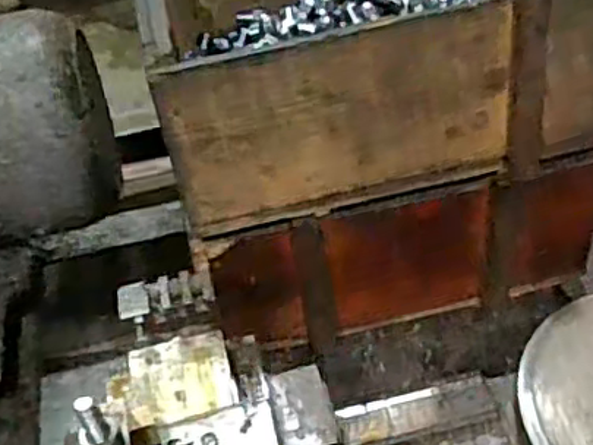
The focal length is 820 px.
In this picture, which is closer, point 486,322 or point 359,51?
point 359,51

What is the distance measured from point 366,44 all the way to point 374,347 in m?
0.315

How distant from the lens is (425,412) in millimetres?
577

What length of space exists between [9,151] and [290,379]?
0.289m

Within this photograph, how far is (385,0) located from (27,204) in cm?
33.8

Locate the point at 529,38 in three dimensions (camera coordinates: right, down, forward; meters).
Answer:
(0.165, -0.130, 0.578)

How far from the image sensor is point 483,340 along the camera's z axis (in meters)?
0.768

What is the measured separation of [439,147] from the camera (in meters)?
0.632

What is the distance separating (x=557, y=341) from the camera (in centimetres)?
58.1

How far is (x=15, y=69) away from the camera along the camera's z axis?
0.648m

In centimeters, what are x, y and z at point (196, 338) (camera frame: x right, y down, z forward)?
(-7.1, 8.3, 59.3)

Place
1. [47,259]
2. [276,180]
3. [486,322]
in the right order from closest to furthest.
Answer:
[276,180]
[486,322]
[47,259]

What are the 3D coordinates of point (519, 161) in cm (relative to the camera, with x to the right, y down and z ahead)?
(17.4, -4.8, 63.8)

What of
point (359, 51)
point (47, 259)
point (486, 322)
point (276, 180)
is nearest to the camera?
point (359, 51)

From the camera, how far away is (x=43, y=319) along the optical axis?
1.393 meters

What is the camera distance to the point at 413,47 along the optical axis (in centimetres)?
56.8

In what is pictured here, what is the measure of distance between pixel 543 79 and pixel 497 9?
72 mm

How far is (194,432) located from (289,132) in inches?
8.70

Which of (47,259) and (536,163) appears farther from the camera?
(47,259)

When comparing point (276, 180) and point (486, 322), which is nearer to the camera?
point (276, 180)

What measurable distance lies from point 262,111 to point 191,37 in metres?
0.218

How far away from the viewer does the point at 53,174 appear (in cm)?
66.9

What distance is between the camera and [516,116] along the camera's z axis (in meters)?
0.621
